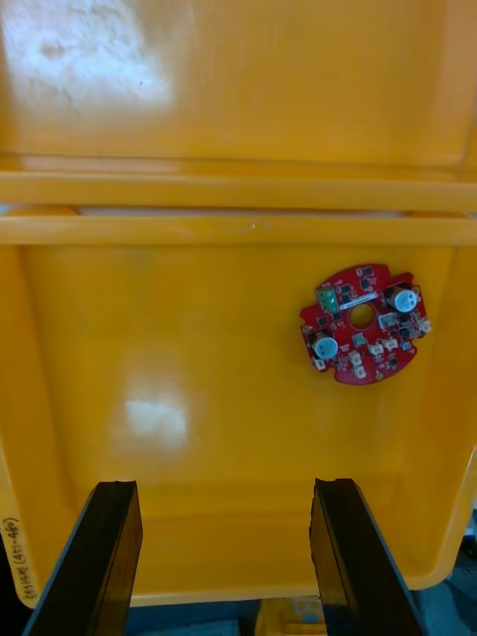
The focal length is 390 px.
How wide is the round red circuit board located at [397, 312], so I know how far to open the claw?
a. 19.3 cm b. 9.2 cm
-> b
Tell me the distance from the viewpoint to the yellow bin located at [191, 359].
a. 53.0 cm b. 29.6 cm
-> b
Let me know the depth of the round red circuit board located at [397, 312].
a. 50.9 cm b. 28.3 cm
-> b
